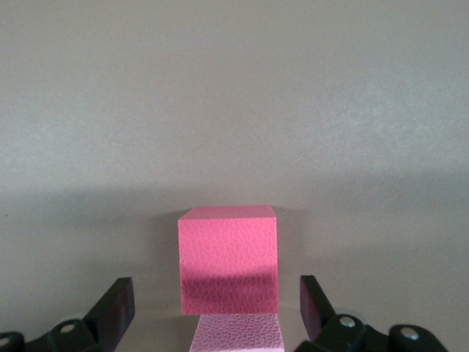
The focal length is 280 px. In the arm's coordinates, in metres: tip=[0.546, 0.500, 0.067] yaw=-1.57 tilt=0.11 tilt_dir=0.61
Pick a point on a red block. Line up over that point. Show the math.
Red block: pixel (228, 257)
Spot straight below the gripper: (218, 277)
Gap right in the picture ≈ 0.006 m
Gap up in the picture ≈ 0.012 m
Picture right, in the arm's axes = (cos(yaw), sin(yaw)) = (cos(-1.57), sin(-1.57)) = (0.001, -1.000)
Picture up, in the arm's axes = (-sin(yaw), cos(yaw)) = (1.000, 0.001)
Move = gap right × picture right + gap up × picture up = 0.006 × (0.001, -1.000) + 0.012 × (1.000, 0.001) = (0.012, -0.006) m
New position = tip + move = (0.546, 0.500) + (0.012, -0.006) = (0.558, 0.494) m
Length of the move = √(0.012² + (-0.006)²) = 0.013 m
Lined up before the move (within 0.02 m)? 0.013 < 0.02, so yes
